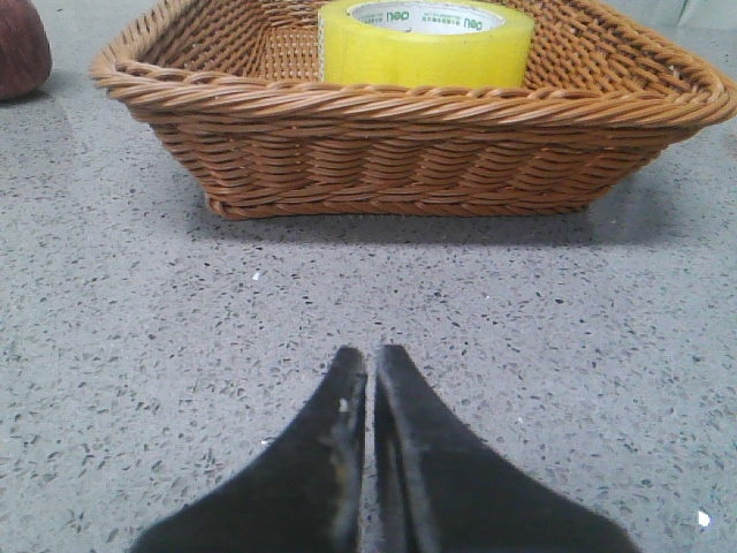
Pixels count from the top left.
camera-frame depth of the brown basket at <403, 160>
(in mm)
Approx. 219 mm.

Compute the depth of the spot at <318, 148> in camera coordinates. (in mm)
Approx. 211 mm.

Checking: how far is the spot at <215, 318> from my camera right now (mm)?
Approx. 196 mm.

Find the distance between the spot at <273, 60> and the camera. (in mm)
Approx. 395 mm.

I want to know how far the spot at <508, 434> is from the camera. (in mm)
Approx. 162 mm.

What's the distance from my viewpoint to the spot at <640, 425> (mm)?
Approx. 167 mm.

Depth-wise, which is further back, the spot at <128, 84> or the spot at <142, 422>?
The spot at <128, 84>.

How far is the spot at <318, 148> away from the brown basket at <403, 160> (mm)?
Approx. 33 mm.

